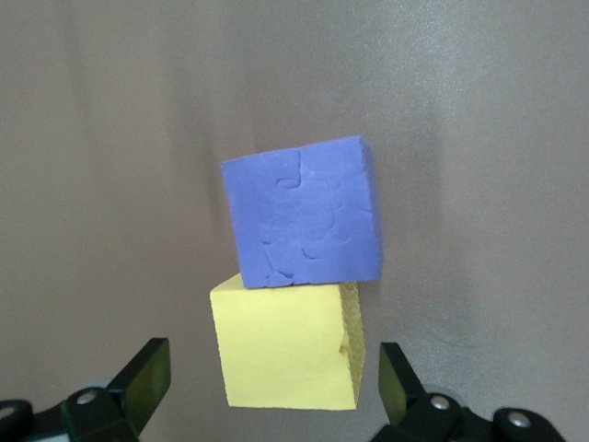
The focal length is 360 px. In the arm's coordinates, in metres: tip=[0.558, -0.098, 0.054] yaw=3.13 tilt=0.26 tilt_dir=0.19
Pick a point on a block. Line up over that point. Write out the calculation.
Block: pixel (291, 341)
Where the gripper would land: (275, 359)
Offset right in the picture ≈ 0.009 m
Offset up in the picture ≈ 0.010 m
Picture right, in the arm's axes = (cos(yaw), sin(yaw)) = (cos(3.13), sin(3.13)) = (-1.000, 0.012)
Picture up, in the arm's axes = (-sin(yaw), cos(yaw)) = (-0.012, -1.000)
Move = offset right × picture right + offset up × picture up = 0.009 × (-1.000, 0.012) + 0.010 × (-0.012, -1.000) = (-0.009, -0.010) m
Target = tip + move = (0.558, -0.098) + (-0.009, -0.010) = (0.549, -0.108) m
Distance to move = √((-0.009)² + (-0.010)²) = 0.013 m
Already lined up (within 0.02 m)? 0.013 < 0.02, so yes
